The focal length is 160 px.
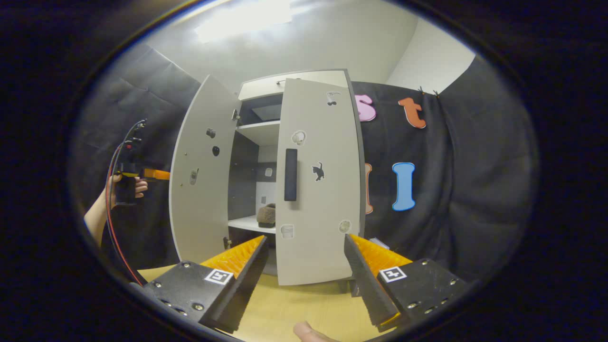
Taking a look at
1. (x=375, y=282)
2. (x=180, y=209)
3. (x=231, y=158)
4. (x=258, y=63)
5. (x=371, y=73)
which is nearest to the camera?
(x=375, y=282)

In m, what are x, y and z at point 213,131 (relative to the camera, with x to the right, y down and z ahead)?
(-0.328, -0.174, 0.454)

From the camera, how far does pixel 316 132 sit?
449mm

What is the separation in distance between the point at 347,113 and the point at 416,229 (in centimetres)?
86.3

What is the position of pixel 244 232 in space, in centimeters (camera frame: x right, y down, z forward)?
(-28.8, 31.2, 64.5)

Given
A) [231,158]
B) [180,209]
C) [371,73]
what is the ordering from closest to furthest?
[180,209] < [231,158] < [371,73]

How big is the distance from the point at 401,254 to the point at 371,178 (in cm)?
61.8

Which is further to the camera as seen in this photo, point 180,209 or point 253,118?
point 253,118

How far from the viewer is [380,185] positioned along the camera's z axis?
76.9cm

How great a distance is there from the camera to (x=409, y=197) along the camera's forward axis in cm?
73.5

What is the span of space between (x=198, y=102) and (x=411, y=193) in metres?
1.120

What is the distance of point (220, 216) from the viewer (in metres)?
0.487

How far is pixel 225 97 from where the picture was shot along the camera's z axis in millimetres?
490

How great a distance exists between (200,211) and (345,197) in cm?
45.9

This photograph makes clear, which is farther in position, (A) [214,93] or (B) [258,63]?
(B) [258,63]

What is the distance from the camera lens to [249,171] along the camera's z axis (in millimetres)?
748

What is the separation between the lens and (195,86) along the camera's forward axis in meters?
0.694

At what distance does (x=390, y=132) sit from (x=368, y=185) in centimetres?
38.7

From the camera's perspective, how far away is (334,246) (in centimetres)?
39.8

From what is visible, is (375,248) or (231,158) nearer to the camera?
(375,248)

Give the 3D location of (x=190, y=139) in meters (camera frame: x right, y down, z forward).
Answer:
(-0.347, -0.122, 0.357)

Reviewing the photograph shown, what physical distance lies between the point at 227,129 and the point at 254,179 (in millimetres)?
362

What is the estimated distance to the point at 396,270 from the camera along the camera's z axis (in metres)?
0.064
